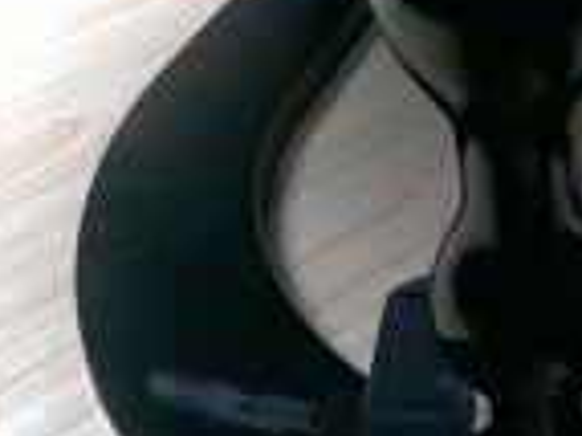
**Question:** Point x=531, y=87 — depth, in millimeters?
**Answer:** 65 millimeters

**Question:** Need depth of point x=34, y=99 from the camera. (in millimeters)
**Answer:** 274 millimeters

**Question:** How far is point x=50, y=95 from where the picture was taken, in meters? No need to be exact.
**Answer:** 0.27 meters

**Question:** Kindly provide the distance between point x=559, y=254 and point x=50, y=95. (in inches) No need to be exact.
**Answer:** 9 inches

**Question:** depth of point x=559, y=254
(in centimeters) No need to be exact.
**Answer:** 7 centimeters

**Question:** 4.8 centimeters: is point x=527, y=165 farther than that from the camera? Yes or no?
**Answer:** yes

